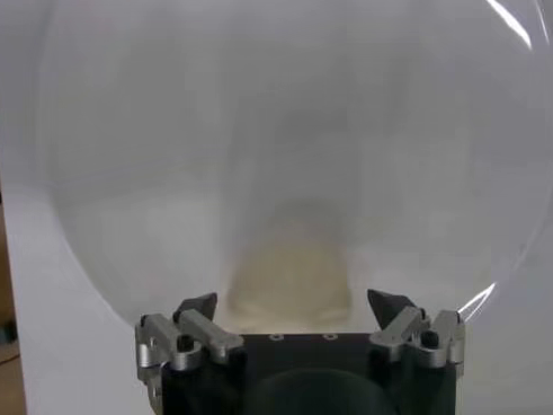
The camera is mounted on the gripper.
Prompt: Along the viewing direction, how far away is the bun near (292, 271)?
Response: It's about 0.251 metres away.

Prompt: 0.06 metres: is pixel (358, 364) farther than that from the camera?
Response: Yes

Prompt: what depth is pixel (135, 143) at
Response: The depth is 0.225 metres.

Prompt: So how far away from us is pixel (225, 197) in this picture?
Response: It's 0.239 metres away.

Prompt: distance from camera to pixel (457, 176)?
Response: Approximately 0.249 metres.

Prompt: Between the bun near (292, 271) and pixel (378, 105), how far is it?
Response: Somewhere around 0.122 metres.

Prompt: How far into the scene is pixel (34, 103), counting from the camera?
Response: It's about 0.224 metres away.

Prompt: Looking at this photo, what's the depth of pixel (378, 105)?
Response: 0.239 metres or so.

